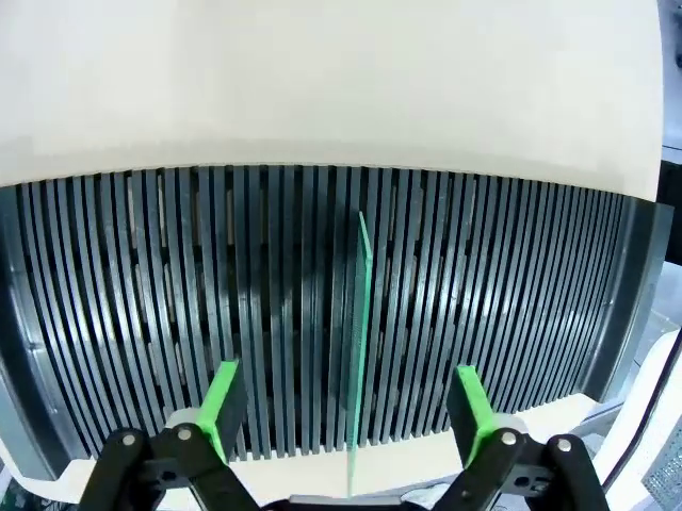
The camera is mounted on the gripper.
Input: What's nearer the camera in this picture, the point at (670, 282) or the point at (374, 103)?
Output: point at (374, 103)
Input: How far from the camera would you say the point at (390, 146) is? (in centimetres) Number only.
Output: 20.1
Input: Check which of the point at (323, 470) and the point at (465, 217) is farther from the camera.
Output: point at (323, 470)
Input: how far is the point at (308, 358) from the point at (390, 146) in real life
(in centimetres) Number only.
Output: 12.5
